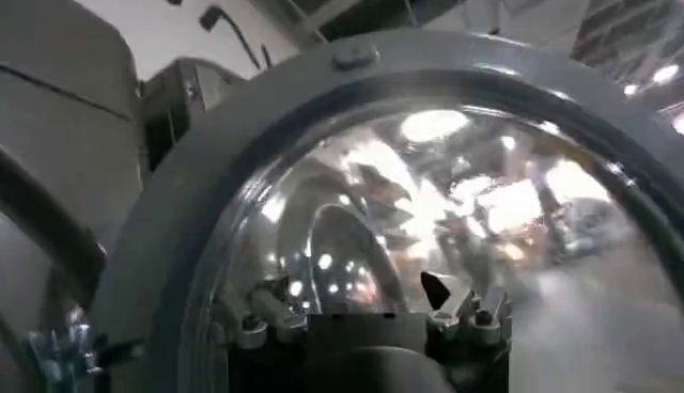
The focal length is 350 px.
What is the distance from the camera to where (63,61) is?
0.366 m

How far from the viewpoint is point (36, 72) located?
0.335 metres

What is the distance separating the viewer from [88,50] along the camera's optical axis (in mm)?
399

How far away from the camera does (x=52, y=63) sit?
35.4cm

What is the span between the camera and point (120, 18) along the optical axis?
5.639ft

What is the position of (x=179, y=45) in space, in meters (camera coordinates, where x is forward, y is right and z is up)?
(2.053, -0.941, 0.888)

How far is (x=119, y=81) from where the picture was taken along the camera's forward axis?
42.1cm

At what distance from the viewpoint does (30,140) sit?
0.994ft

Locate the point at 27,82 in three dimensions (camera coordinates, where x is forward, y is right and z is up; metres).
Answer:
(0.324, -0.289, 0.106)

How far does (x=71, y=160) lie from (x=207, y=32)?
8.118 feet

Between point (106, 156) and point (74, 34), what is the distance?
0.153m

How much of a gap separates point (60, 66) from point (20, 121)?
90mm

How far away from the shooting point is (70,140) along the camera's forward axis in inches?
13.20

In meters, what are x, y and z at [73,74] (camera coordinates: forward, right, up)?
(0.370, -0.282, 0.130)

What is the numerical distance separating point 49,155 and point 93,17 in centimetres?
21.9

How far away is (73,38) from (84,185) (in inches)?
7.29

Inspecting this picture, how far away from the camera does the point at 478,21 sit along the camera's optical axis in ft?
13.773
